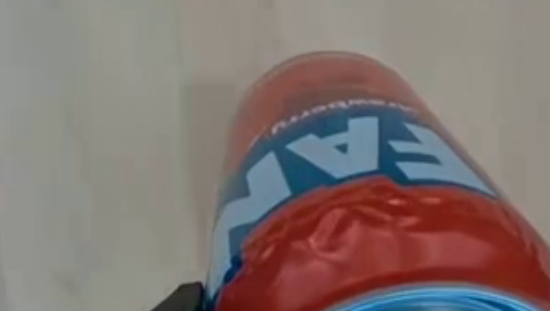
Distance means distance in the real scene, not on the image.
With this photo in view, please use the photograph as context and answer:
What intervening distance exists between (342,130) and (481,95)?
0.173 metres

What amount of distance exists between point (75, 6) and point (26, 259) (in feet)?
0.386

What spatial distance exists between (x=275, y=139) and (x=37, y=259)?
0.659ft

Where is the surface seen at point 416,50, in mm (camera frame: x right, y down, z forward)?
(64, -47, 267)

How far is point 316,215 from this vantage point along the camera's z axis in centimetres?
8.6

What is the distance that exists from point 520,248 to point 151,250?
0.710ft

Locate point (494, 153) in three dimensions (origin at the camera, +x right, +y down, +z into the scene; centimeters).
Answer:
(10.0, -0.1, 26.3)

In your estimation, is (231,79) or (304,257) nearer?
(304,257)

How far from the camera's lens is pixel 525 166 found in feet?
0.857

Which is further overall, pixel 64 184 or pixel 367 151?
pixel 64 184

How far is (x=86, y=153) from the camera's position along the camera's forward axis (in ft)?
0.916

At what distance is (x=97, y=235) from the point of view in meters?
0.278

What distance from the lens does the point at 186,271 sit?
273 mm

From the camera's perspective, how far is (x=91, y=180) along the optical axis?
0.278 m

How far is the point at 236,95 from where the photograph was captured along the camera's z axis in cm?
27.4

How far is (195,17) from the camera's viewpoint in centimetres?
27.7

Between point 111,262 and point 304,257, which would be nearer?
point 304,257

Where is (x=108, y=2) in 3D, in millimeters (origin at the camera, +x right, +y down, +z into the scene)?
(-74, -67, 280)

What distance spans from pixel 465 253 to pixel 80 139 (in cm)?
23.3

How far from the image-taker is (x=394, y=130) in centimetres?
11.1

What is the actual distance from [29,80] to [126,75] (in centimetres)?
4.4
